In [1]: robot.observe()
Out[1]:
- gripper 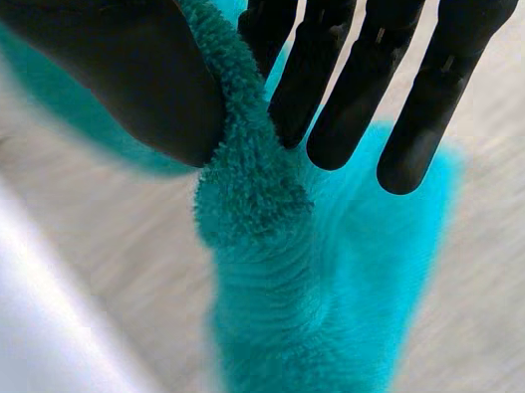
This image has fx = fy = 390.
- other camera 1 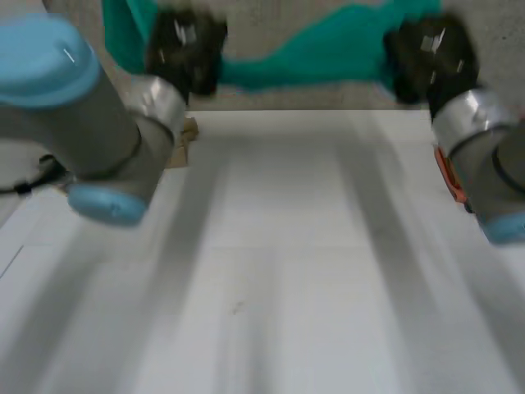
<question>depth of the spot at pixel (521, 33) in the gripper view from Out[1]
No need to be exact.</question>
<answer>51cm</answer>
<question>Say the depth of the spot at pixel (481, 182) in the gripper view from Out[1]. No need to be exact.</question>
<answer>49cm</answer>
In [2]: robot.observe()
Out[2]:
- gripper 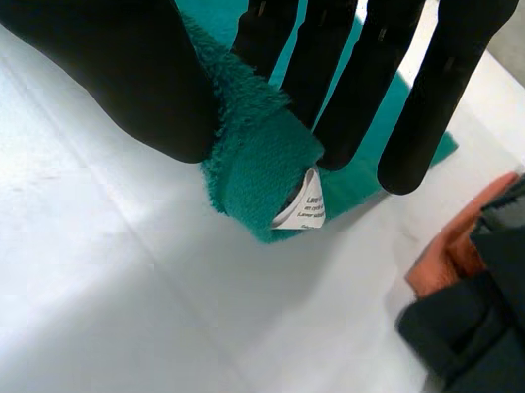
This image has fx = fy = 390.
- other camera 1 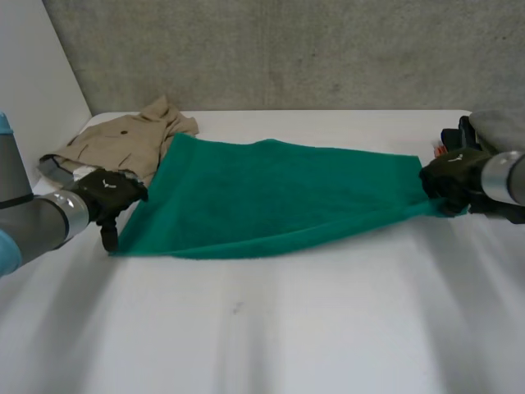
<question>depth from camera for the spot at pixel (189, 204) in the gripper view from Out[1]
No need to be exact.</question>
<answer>63cm</answer>
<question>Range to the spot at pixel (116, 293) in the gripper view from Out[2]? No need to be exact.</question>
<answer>18cm</answer>
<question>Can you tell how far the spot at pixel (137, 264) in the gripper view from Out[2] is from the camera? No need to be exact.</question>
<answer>19cm</answer>
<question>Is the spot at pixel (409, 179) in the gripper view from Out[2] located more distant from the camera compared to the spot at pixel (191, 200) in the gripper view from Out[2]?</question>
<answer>no</answer>
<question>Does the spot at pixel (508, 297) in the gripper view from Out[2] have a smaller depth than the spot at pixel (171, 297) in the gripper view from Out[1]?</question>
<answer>yes</answer>
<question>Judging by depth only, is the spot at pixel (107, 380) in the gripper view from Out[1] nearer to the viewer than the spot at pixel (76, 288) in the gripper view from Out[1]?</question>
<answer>yes</answer>
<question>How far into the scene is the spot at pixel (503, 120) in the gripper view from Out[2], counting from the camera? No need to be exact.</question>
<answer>43cm</answer>
